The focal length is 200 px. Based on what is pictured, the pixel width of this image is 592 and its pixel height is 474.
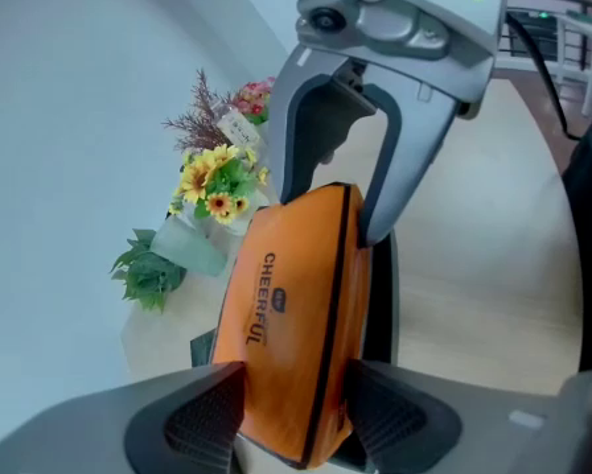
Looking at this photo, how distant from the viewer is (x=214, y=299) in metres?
0.362

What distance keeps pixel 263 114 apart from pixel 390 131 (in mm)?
541

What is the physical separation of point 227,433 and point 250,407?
0.066ft

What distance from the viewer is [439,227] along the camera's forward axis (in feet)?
0.734

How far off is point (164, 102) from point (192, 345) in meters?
0.855

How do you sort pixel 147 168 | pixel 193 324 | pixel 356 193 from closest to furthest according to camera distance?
1. pixel 356 193
2. pixel 193 324
3. pixel 147 168

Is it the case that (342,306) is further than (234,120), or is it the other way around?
(234,120)

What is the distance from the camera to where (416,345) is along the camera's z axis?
0.169m

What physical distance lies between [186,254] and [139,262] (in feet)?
0.660

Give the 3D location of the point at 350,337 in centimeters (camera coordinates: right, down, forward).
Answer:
(2.8, 5.0, 9.0)

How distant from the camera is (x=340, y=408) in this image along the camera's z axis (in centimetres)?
8.3

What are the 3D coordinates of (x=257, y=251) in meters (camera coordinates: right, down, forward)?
(-0.026, 0.009, 0.129)

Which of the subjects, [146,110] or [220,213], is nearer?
[220,213]

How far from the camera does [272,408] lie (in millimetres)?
75

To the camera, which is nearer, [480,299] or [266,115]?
[480,299]

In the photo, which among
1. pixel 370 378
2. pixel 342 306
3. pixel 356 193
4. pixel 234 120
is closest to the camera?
pixel 370 378

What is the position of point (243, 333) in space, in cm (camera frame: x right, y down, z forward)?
(-2.9, 5.2, 9.7)

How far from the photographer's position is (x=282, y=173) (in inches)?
5.58

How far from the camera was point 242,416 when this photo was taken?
0.077 meters

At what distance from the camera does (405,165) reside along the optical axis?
0.093 meters

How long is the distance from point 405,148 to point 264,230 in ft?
0.318

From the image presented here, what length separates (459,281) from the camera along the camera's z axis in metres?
0.180

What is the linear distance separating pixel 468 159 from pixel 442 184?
72 mm
